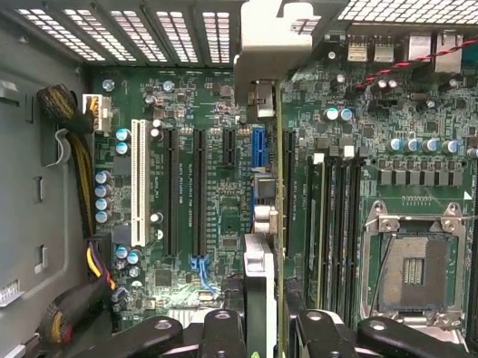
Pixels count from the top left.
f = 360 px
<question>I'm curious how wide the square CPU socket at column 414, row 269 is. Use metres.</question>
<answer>roughly 0.047 metres</answer>
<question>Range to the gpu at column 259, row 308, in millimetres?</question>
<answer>roughly 134 millimetres</answer>
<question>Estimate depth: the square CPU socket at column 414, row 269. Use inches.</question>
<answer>roughly 10.3 inches</answer>
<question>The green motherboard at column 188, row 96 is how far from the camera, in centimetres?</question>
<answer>roughly 25.0 centimetres</answer>
